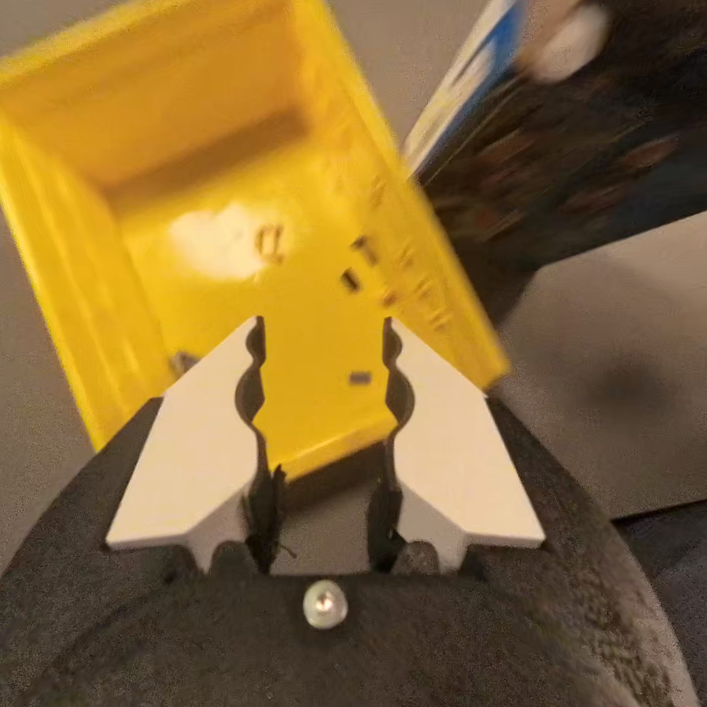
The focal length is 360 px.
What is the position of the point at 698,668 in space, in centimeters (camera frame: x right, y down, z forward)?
(17.5, 16.2, 19.6)

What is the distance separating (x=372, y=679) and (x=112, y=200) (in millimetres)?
368

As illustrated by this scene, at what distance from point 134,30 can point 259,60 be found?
0.083 metres

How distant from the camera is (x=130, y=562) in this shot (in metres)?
0.056

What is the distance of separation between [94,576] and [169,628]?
0.018 meters

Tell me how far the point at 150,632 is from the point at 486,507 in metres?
0.057

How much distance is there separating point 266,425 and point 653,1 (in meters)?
0.284

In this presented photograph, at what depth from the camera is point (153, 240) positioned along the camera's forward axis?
11.54 inches

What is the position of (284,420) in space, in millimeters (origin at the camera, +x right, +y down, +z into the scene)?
(-57, 54, 282)

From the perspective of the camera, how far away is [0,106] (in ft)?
0.687

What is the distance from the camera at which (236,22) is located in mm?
234

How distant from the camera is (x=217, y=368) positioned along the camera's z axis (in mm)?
100

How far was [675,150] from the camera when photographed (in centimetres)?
16.1

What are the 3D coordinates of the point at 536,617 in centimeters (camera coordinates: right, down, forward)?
(2.4, 3.6, 5.1)

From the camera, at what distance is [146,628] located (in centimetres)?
4.5

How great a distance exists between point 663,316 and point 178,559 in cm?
36.9

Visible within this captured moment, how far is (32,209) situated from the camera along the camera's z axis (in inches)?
8.03

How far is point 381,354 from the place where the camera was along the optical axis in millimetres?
290
